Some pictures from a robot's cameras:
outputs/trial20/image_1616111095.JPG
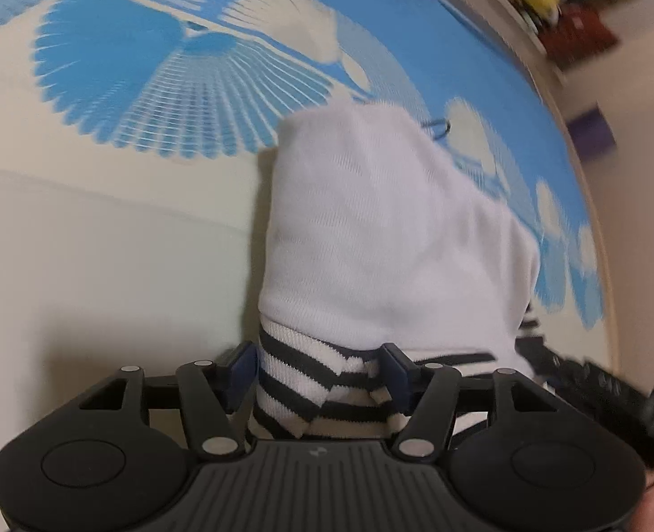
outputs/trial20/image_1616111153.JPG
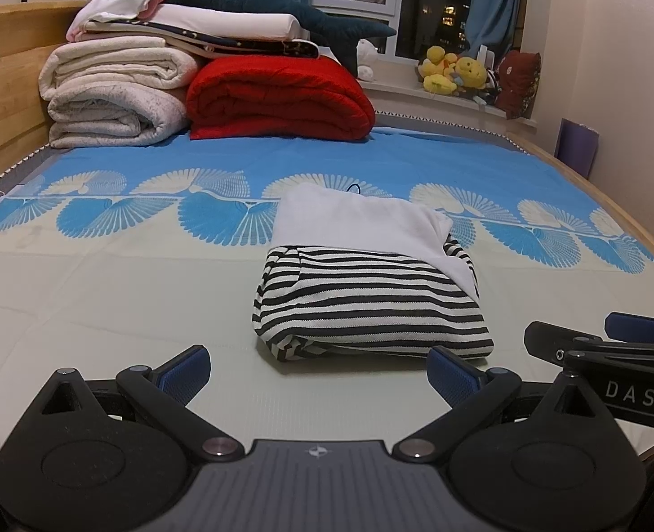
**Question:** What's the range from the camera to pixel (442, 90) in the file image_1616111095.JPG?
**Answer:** Close to 41.3 cm.

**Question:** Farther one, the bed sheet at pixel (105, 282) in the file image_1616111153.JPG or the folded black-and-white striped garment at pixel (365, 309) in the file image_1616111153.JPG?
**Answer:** The bed sheet is the more distant one.

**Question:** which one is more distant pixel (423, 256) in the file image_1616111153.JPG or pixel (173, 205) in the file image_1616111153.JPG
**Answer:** That would be pixel (173, 205) in the file image_1616111153.JPG.

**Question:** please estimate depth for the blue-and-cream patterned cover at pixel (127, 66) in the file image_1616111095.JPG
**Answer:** Around 16.7 cm.

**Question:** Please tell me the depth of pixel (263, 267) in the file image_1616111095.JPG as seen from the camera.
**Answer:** Depth: 19.3 cm.

